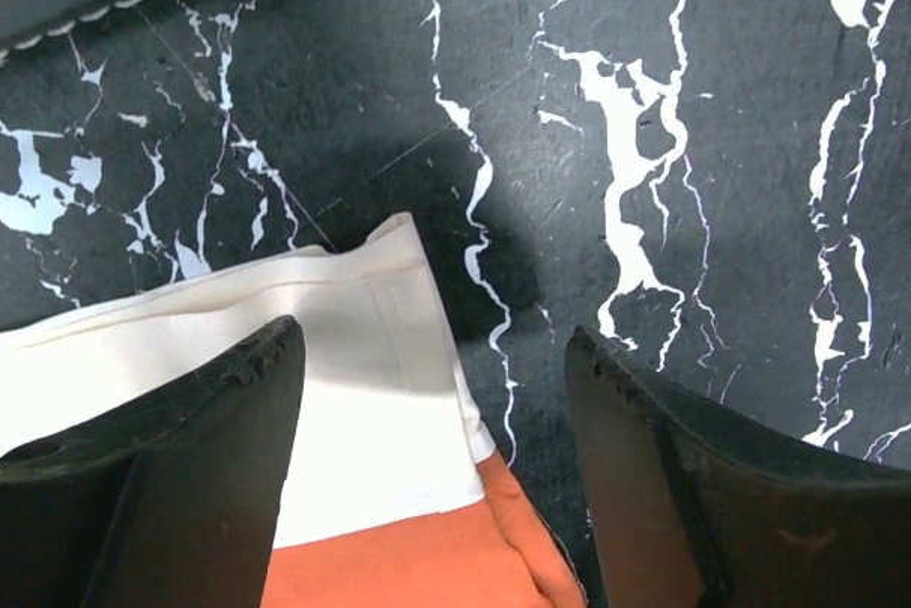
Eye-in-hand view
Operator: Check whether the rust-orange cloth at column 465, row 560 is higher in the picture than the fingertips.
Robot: No.
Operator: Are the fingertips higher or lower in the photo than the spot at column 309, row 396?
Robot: Higher.
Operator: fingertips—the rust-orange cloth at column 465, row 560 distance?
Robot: 89mm.
